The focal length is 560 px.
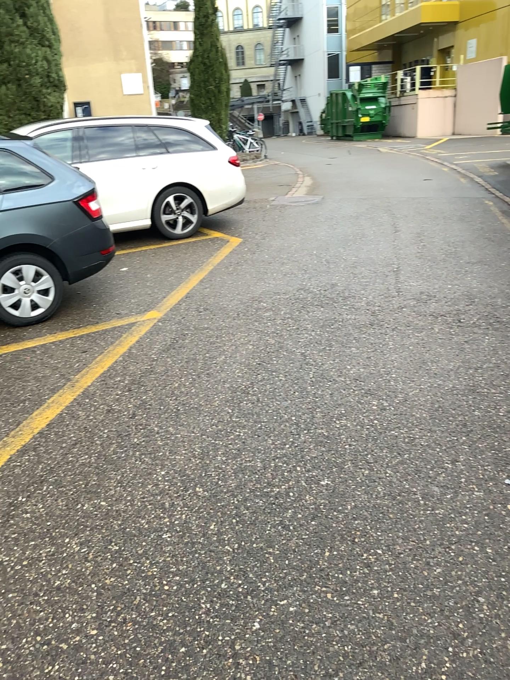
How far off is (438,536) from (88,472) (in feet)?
5.15

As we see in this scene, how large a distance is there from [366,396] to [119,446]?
4.56 ft

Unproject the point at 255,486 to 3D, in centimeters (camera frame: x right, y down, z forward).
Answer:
(1, 68, 251)

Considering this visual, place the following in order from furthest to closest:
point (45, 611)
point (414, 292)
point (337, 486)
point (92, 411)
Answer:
point (414, 292), point (92, 411), point (337, 486), point (45, 611)

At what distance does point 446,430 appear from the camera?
2857 mm

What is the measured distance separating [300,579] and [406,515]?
552 millimetres

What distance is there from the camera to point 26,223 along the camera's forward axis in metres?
4.47

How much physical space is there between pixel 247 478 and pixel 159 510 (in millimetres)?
422

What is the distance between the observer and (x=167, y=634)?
181 centimetres

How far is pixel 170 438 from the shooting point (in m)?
2.91

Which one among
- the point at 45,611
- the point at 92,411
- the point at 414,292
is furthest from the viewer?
the point at 414,292

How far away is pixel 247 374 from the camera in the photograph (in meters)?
3.57

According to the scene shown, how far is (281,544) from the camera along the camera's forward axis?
216 cm

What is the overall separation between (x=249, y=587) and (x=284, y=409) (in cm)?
127

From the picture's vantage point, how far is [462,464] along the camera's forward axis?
2584mm

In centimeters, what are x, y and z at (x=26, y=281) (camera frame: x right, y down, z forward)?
(-178, -40, 443)

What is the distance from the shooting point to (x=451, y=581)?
1961 millimetres

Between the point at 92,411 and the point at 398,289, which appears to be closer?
the point at 92,411

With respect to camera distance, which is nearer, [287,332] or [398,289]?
[287,332]

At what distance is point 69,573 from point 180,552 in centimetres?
41

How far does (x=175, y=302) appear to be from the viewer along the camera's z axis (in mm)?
4934

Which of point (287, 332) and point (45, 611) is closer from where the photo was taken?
point (45, 611)

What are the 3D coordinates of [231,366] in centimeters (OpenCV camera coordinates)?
(-15, 22, 369)
